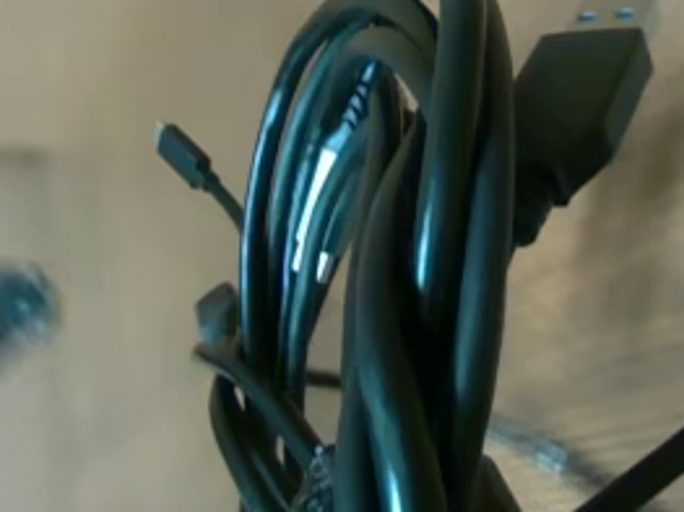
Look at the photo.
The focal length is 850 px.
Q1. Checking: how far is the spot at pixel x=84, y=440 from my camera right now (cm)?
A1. 89.0cm

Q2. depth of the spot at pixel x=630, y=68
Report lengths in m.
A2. 0.121m

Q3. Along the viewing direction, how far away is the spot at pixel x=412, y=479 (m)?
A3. 0.076m

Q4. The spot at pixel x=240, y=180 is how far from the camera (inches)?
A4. 18.7in

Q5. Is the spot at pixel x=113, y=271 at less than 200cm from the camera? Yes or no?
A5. yes

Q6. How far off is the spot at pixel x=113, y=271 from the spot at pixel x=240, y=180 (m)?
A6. 0.318m

